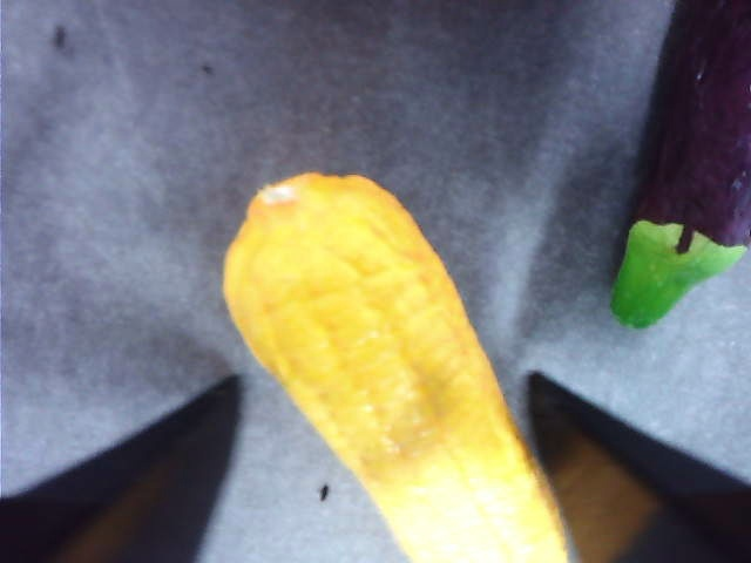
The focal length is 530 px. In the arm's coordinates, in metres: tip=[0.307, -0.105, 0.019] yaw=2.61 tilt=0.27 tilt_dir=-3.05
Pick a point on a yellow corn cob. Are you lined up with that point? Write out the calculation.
Yellow corn cob: pixel (343, 298)
Spot straight below the gripper: (384, 390)
Gap right in the picture ≈ -0.014 m
Gap up in the picture ≈ 0.031 m
Picture right, in the arm's axes = (cos(yaw), sin(yaw)) = (cos(2.61), sin(2.61)) = (-0.862, 0.507)
Picture up, in the arm's axes = (-sin(yaw), cos(yaw)) = (-0.507, -0.862)
Move = gap right × picture right + gap up × picture up = -0.014 × (-0.862, 0.507) + 0.031 × (-0.507, -0.862) = (-0.004, -0.034) m
Goal = tip + move = (0.307, -0.105) + (-0.004, -0.034) = (0.303, -0.139) m
Length of the move = √((-0.004)² + (-0.034)²) = 0.034 m
Lined up (within 0.02 m)? 0.034 ≥ 0.02, so no
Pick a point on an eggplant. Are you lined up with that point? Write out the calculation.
Eggplant: pixel (689, 233)
Spot straight below the gripper: (384, 390)
Gap right in the picture ≈ 0.073 m
Gap up in the picture ≈ 0.037 m
Picture right, in the arm's axes = (cos(yaw), sin(yaw)) = (cos(2.61), sin(2.61)) = (-0.862, 0.507)
Picture up, in the arm's axes = (-sin(yaw), cos(yaw)) = (-0.507, -0.862)
Move = gap right × picture right + gap up × picture up = 0.073 × (-0.862, 0.507) + 0.037 × (-0.507, -0.862) = (-0.082, 0.005) m
Goal = tip + move = (0.307, -0.105) + (-0.082, 0.005) = (0.225, -0.100) m
Length of the move = √((-0.082)² + 0.005²) = 0.082 m
Lined up (within 0.02 m)? 0.082 ≥ 0.02, so no
